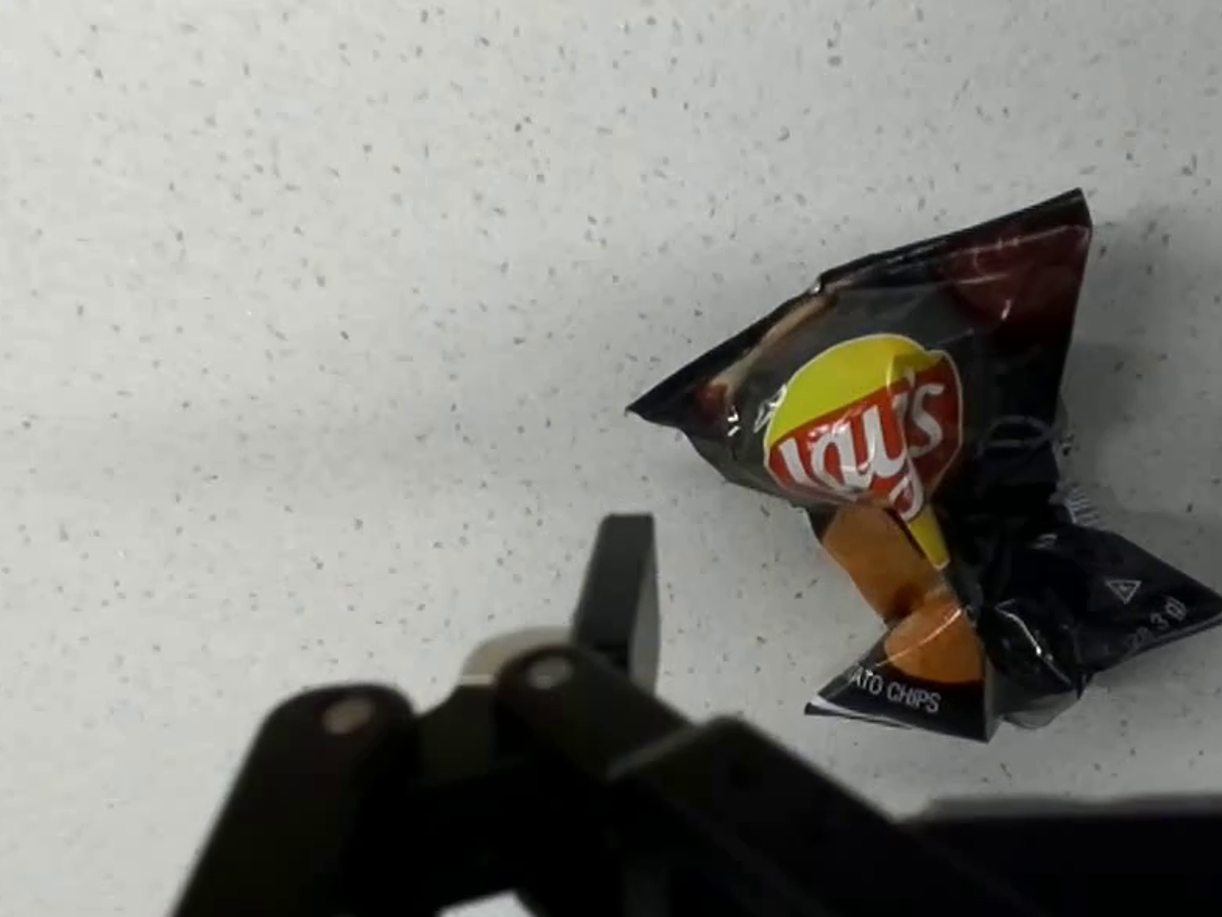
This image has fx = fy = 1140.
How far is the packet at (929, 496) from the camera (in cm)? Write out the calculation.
Actual size ≈ 12.2 cm
Endpoints: (842, 265), (1015, 721)
Size in pixels = √((1015 - 842)² + (721 - 265)²) = 488 px
Distance from the camera = focal length · actual size / size in pixels = 1140 · 12.2 / 488 = 28.5 cm
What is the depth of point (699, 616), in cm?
35.8
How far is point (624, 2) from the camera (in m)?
0.297
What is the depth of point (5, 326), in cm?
33.5
